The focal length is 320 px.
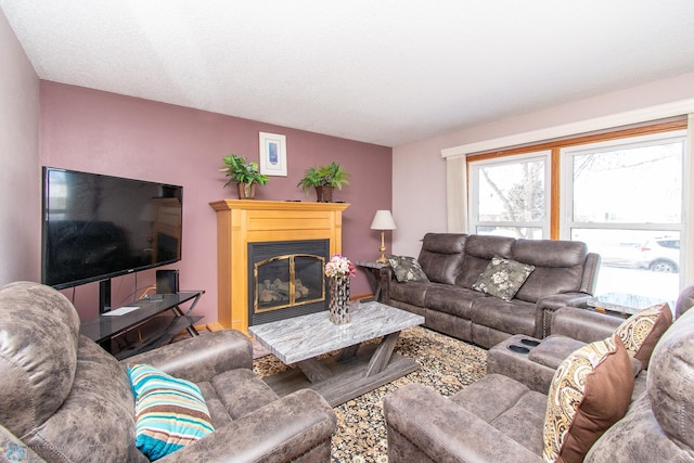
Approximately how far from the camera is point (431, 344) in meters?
2.99

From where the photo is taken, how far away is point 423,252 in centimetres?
420

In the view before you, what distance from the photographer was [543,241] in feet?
10.6

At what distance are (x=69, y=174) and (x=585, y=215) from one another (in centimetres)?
434

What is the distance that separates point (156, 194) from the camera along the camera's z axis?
99.8 inches

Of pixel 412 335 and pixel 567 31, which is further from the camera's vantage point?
pixel 412 335

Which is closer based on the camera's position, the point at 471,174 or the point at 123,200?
the point at 123,200

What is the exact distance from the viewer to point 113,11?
5.82 feet

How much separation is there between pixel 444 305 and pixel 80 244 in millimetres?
2938

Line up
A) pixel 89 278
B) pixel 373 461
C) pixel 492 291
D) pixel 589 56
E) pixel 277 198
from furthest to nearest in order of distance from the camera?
pixel 277 198, pixel 492 291, pixel 589 56, pixel 89 278, pixel 373 461

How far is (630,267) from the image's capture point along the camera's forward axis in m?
3.02

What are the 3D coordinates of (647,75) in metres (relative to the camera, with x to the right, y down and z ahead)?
(2.50, -1.30, 2.63)

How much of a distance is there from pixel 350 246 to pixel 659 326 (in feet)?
11.9

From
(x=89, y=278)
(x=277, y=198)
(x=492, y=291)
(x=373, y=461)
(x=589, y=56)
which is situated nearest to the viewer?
(x=373, y=461)

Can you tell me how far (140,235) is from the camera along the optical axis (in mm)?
2375

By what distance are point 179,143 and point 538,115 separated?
3849 mm

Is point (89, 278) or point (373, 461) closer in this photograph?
point (373, 461)

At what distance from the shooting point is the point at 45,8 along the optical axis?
1.73 metres

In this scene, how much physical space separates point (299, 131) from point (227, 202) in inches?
59.2

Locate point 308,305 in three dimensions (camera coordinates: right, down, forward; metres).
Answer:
(-0.46, 0.87, 3.75)

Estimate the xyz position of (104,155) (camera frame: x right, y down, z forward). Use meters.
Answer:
(-2.19, -0.69, 2.87)

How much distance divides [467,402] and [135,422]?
126cm

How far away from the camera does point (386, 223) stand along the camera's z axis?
449 cm
